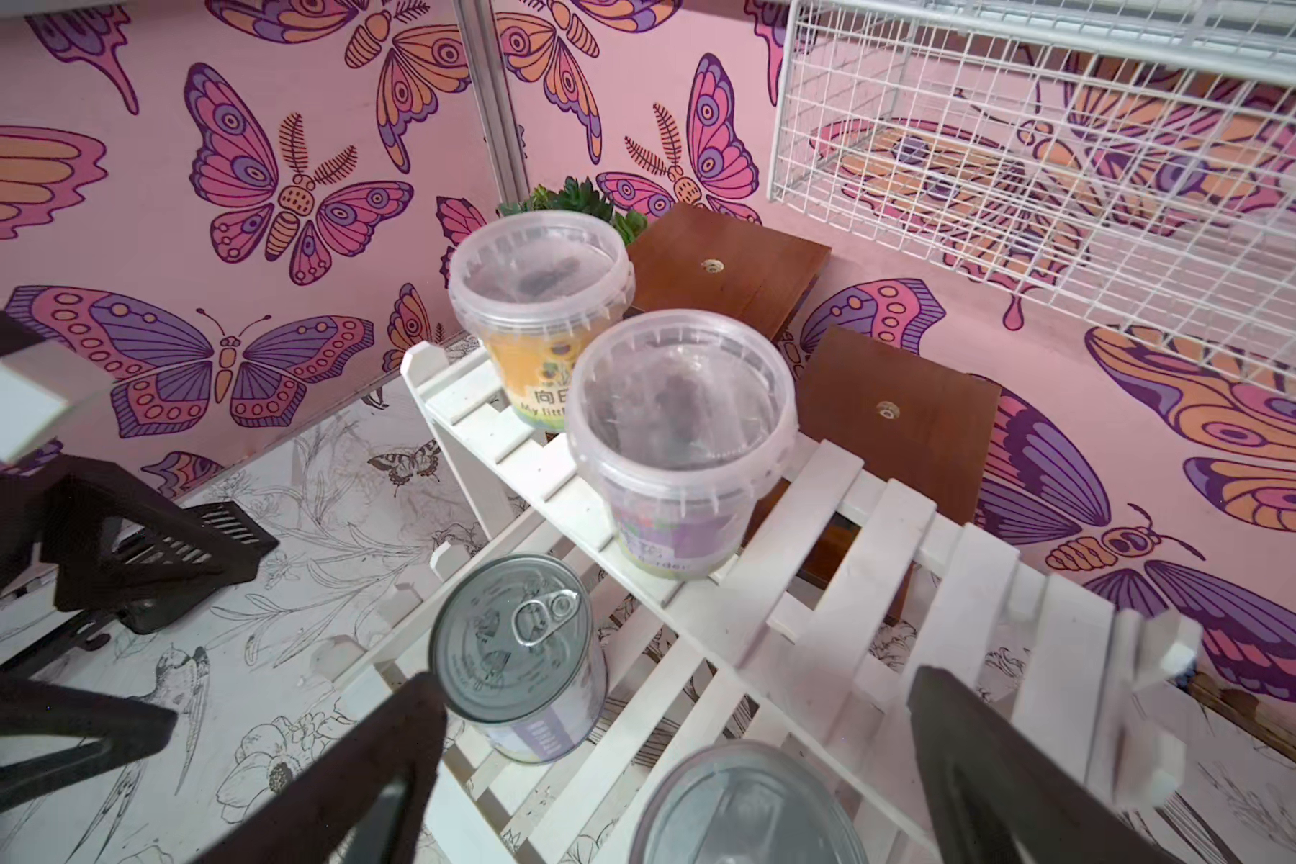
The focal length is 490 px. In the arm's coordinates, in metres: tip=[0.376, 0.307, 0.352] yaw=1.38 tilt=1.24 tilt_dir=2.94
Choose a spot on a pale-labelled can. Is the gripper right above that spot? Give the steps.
Pale-labelled can: at (515, 655)
Where the gripper would land: (676, 795)
Offset right in the picture ≈ -0.073 m
Offset up in the picture ≈ 0.055 m
Picture right, in the arm's axes = (cos(yaw), sin(yaw)) = (cos(1.38), sin(1.38)) = (0.190, 0.982)
Picture up, in the arm's axes = (-sin(yaw), cos(yaw)) = (-0.982, 0.190)
Move = offset right × picture right + offset up × picture up = -0.073 × (0.190, 0.982) + 0.055 × (-0.982, 0.190) = (-0.068, -0.061) m
Goal = tip + move = (0.376, 0.307) + (-0.068, -0.061) = (0.308, 0.246) m
Length of the move = √((-0.068)² + (-0.061)²) = 0.091 m
Lined up (within 0.02 m)? 0.091 ≥ 0.02, so no
